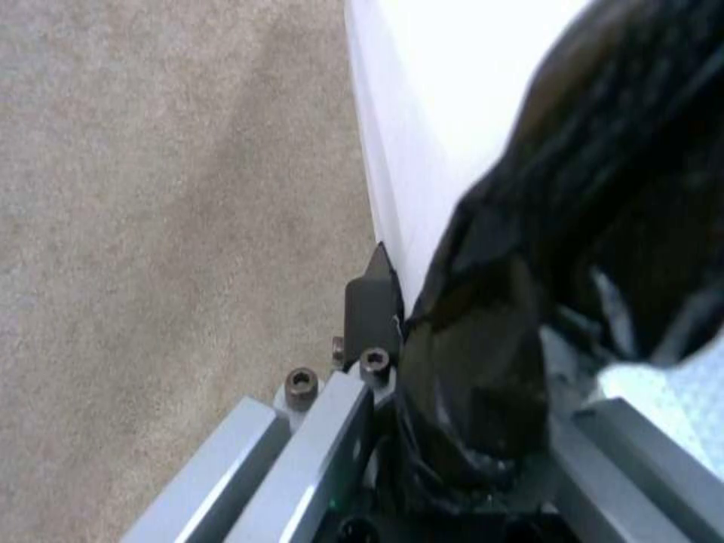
Seen from the camera, point [28, 374] lies at a depth of 0.31 m.
The camera's distance to point [4, 142] comes out to 0.32 m.
The distance between the lens and point [222, 358] is 0.37 m.
The camera depth at point [252, 286] is 0.38 m.
From the lens, point [62, 234] is about 0.32 m away.
A string stretched from point [62, 234] to point [54, 329] would measure 0.06 m.
As the crow flies, point [4, 142] to point [244, 372] is 0.26 m.
